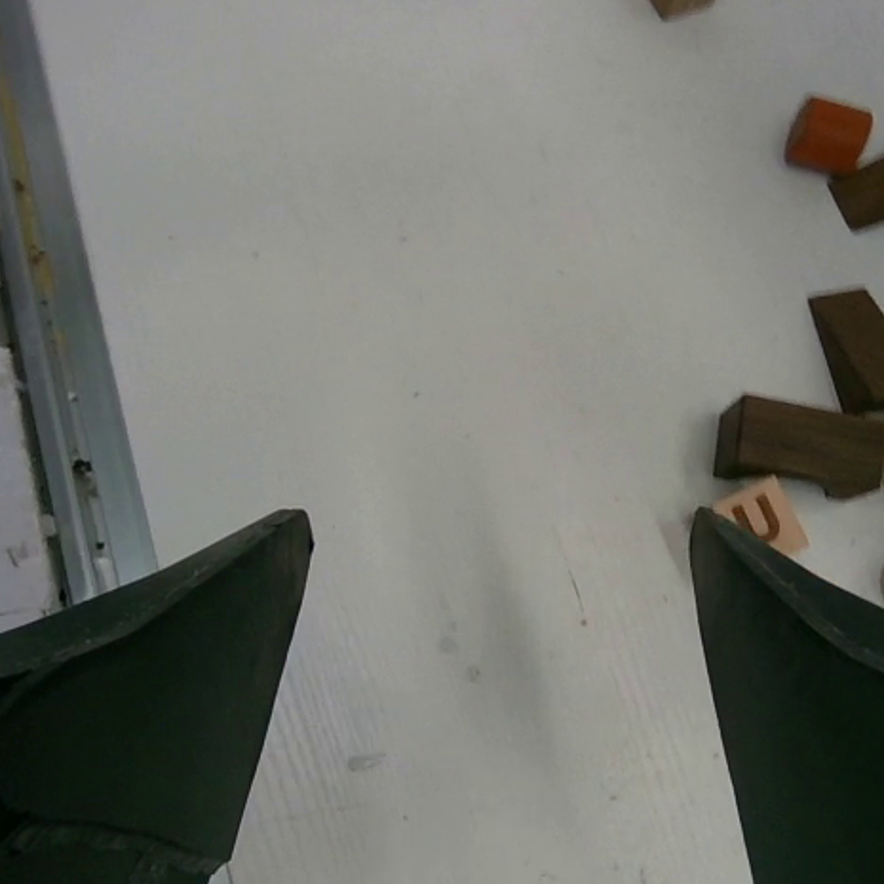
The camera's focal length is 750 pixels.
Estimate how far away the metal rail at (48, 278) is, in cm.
32.0
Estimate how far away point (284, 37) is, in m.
0.36
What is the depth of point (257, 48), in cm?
35.4
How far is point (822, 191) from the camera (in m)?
0.36
